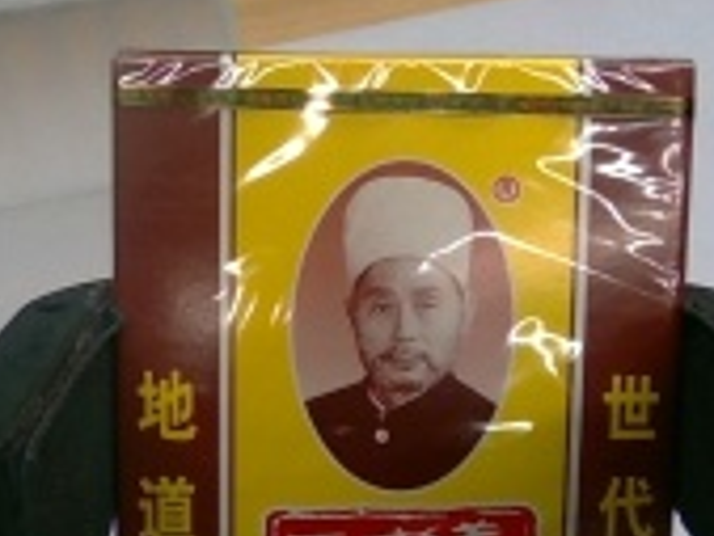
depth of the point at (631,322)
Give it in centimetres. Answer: Approximately 9.1 cm
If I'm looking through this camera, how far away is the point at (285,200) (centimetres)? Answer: Approximately 8.9 cm
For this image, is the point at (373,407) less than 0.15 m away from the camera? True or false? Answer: True
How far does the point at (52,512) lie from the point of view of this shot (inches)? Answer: Approximately 2.8 in
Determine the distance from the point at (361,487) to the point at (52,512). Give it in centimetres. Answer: Approximately 3.0 cm
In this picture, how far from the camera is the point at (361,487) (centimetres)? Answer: Approximately 8.8 cm
